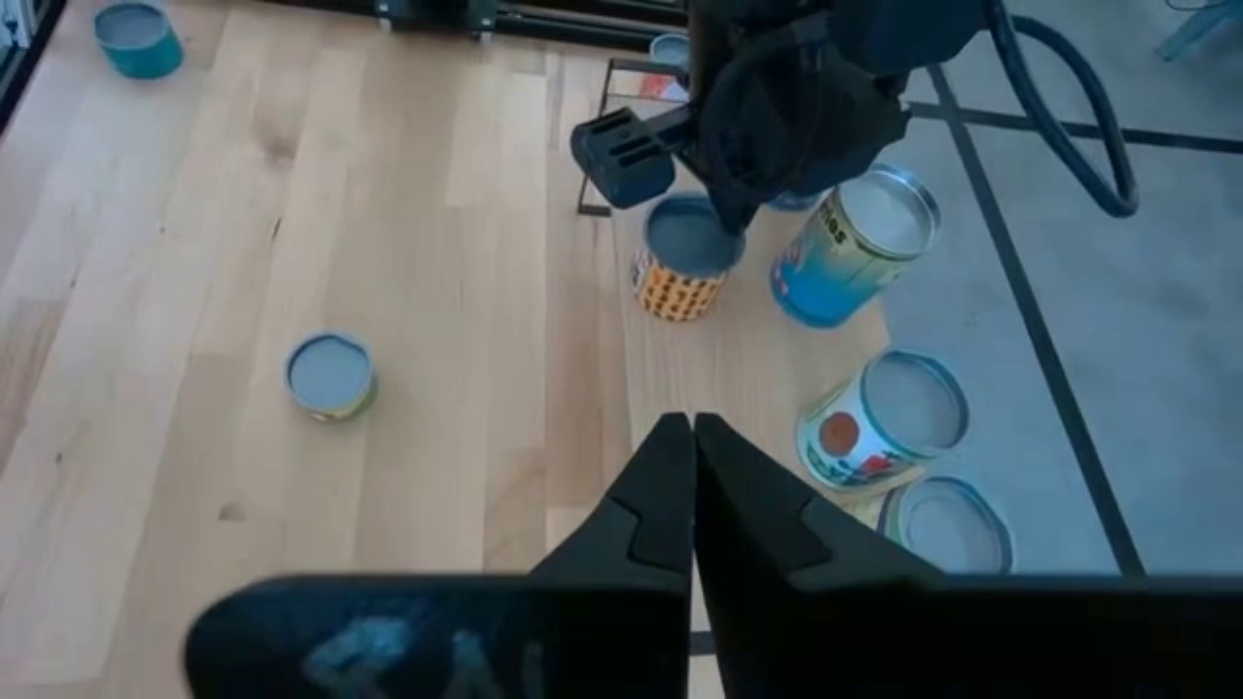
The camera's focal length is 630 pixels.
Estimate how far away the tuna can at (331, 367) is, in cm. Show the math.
Physical span ≈ 7.0 cm
Endpoints: (331, 332), (331, 420)
Span in pixels = 420 - 332 = 88 px
Depth = focal length · physical span / span in pixels = 630 · 7.0 / 88 = 50.1 cm
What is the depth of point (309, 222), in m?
0.566
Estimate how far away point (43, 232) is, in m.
0.514
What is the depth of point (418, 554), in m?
0.466
